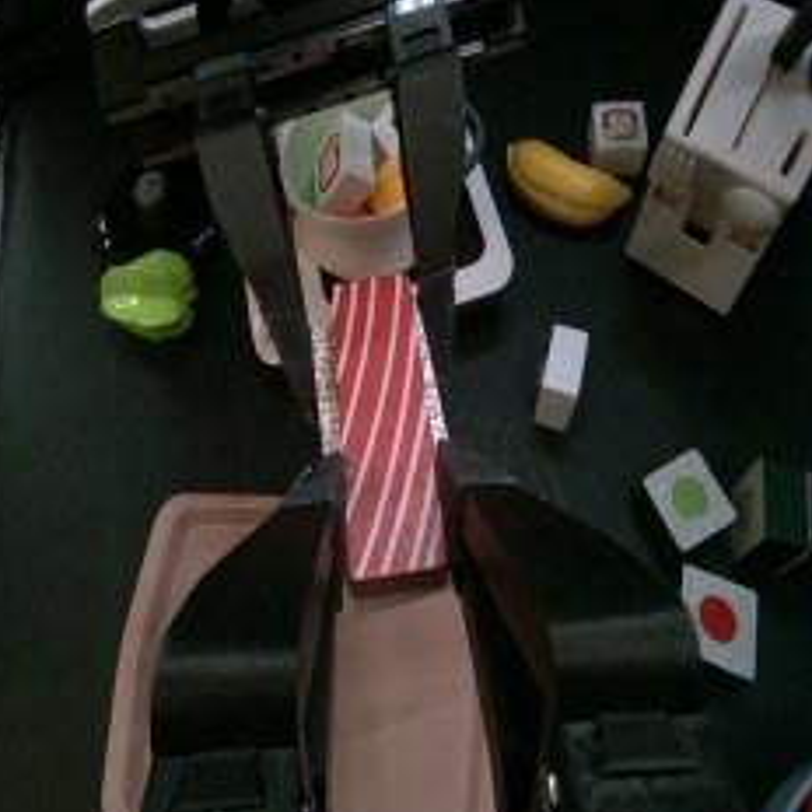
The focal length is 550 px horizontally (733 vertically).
1. To help someone find the banana, should I tell them to look left of the green toy in the image?
no
2. Of the right or left border of the picture, which does the banana sit nearer to?
right
3. For the shortest reach from an image edge to the green toy, should the arm enter from the left or right edge?
left
4. If this image were a map with north pointing down, which of the green toy or the white knife block at column 733, row 110 would lie further north?
the green toy
